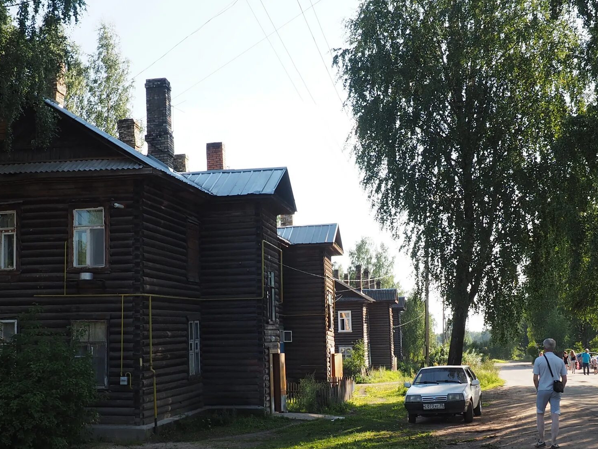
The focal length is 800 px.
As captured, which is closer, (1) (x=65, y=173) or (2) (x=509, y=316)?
(1) (x=65, y=173)

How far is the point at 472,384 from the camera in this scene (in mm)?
22370

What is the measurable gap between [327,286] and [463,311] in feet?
32.9

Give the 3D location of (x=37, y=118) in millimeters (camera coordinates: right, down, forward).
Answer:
(-6233, -2515, 19111)

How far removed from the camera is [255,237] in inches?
971

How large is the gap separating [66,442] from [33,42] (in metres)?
8.89

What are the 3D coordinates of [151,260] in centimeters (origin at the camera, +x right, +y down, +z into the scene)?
(-378, 94, 2046)

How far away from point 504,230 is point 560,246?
1897mm

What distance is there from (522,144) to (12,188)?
45.8 feet

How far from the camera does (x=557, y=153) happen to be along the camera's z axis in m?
17.6

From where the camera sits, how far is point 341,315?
47352mm

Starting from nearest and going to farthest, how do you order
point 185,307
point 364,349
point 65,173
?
point 65,173 < point 185,307 < point 364,349

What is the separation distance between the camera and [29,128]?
20.4 metres

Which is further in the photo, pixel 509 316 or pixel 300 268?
pixel 300 268

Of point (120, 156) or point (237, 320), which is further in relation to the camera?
point (237, 320)

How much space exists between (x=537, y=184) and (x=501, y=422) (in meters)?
6.60

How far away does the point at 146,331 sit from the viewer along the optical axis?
1973 centimetres

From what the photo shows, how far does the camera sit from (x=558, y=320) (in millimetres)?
78207

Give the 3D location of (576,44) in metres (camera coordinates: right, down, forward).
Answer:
(6.89, -4.45, 20.32)

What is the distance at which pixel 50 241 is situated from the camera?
2011cm

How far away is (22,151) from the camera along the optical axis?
2036 cm

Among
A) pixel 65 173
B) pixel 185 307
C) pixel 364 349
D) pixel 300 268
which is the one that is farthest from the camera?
pixel 364 349

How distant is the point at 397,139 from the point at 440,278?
14.0 ft
